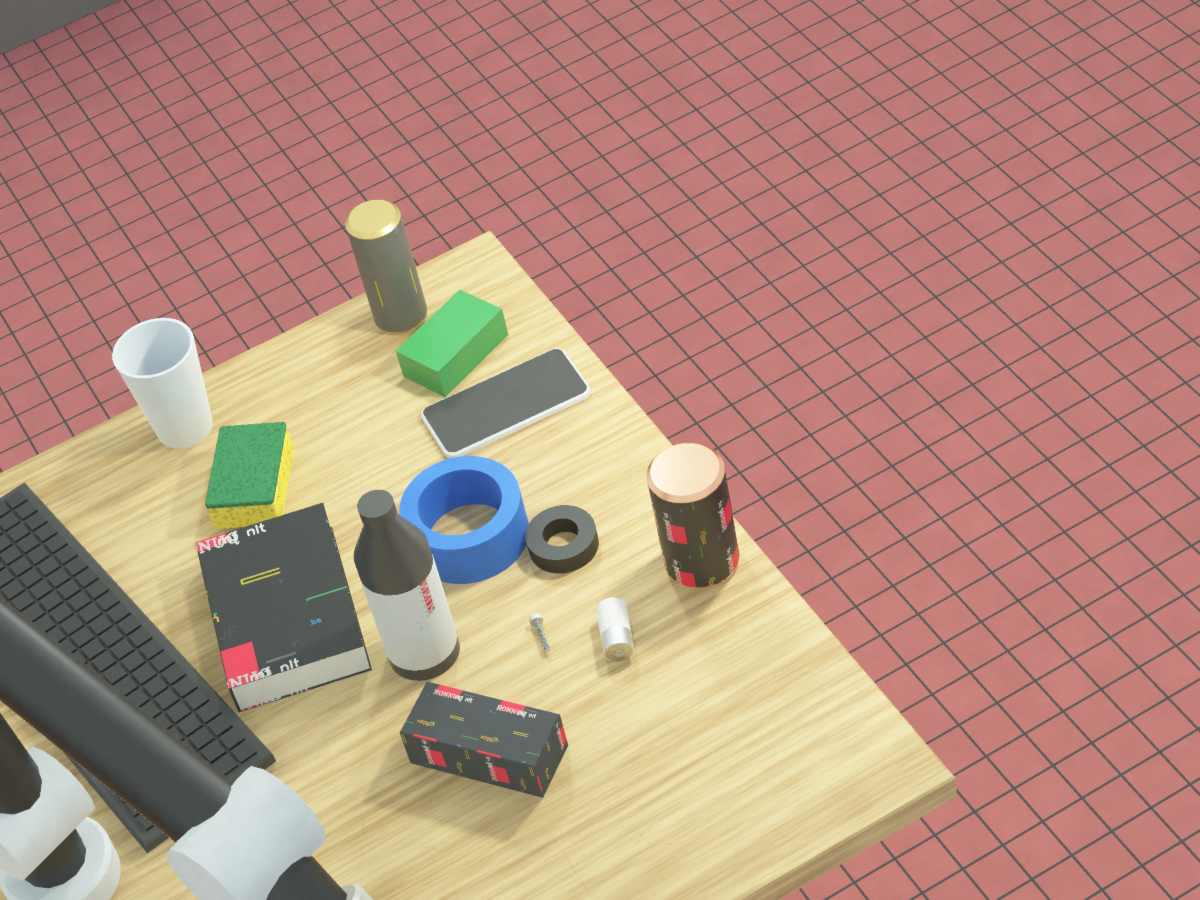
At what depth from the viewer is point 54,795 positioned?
6.412ft

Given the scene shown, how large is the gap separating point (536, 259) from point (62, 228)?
2.366 ft

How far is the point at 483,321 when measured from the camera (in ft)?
7.769

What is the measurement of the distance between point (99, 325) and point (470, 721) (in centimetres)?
159.6

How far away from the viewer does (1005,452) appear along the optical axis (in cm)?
307.1

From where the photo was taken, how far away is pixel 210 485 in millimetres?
2278

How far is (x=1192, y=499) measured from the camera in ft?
9.772

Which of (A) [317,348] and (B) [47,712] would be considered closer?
(B) [47,712]

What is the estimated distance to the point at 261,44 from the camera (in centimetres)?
384.5

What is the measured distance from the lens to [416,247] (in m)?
3.482

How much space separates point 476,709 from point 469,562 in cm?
17.4

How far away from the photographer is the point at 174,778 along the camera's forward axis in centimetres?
163.9

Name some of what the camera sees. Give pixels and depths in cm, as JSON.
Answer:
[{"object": "box", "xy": [484, 739], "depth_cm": 202.8}, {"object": "book", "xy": [281, 607], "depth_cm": 216.9}]

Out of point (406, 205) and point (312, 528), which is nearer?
point (312, 528)

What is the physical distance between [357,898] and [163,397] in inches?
30.58

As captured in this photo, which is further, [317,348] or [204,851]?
[317,348]

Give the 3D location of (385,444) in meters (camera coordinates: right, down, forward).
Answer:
(-0.200, -0.005, 2.329)

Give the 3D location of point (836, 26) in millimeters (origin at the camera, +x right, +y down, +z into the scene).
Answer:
(347, -621, 3667)
